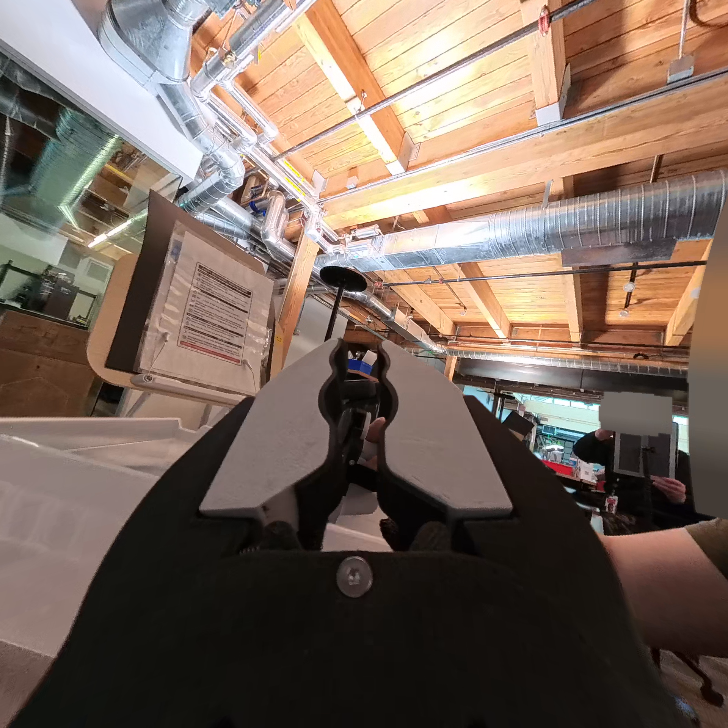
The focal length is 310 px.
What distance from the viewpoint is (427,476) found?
0.070m

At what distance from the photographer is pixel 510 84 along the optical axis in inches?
87.89

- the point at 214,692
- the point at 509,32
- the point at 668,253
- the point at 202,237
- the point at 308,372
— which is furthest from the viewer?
the point at 668,253

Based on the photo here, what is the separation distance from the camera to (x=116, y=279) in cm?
48.3

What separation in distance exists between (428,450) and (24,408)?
9.792ft

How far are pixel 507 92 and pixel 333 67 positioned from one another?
4.265 feet

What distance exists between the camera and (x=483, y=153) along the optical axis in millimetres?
2436

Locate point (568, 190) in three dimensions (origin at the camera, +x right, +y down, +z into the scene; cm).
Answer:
(178.3, -151.4, 266.7)

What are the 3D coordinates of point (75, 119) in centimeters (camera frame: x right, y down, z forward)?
(-266.9, -226.2, 282.7)

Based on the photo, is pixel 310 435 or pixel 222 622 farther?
pixel 310 435

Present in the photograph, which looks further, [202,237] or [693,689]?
[693,689]

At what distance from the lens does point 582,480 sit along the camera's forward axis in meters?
3.488

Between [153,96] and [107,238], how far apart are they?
9.890 feet

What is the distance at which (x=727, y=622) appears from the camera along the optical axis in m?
0.280

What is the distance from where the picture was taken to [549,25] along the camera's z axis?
1.655 metres

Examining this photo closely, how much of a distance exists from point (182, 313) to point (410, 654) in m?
0.622

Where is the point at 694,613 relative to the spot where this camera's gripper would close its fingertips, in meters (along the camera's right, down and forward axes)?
(0.319, 0.250, 0.151)

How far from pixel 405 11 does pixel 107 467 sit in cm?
299.8

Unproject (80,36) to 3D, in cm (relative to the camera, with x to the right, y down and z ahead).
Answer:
(-184.0, -212.3, 198.0)

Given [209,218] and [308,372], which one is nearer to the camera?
[308,372]

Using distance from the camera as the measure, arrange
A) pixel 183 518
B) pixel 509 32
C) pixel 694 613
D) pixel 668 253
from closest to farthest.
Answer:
pixel 183 518
pixel 694 613
pixel 509 32
pixel 668 253

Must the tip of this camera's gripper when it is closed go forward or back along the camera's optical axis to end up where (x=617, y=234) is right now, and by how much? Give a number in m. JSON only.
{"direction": "forward", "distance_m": 2.078}

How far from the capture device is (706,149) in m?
2.315

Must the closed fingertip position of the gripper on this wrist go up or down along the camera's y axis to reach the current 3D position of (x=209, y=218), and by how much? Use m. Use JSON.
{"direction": "up", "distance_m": 1.641}

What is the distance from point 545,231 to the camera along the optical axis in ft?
7.942

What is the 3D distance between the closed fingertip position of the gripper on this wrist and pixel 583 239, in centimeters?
293.5

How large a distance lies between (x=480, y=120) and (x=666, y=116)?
1.250 metres
